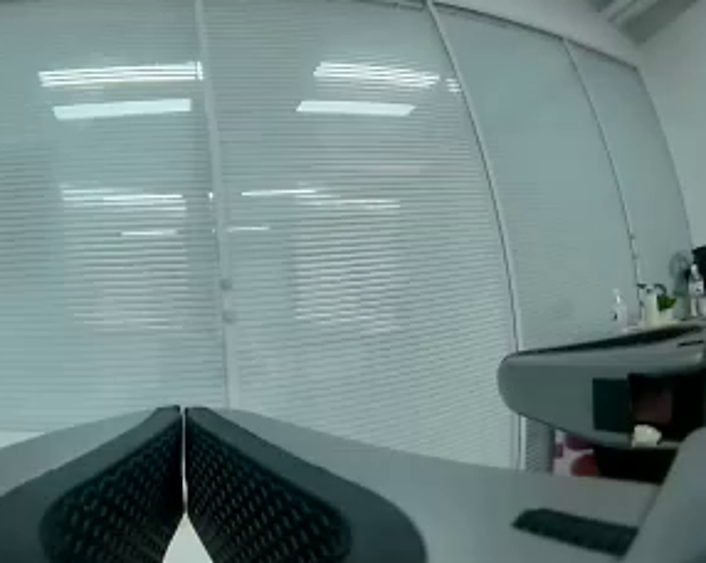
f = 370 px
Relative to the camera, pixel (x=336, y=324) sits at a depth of 1198 mm.
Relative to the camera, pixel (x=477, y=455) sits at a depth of 1409 mm.
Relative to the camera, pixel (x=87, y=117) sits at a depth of 893 mm.
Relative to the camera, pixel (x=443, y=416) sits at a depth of 1348 mm.
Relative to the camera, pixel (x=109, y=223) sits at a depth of 909 mm.
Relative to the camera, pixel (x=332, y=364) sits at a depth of 1179 mm.
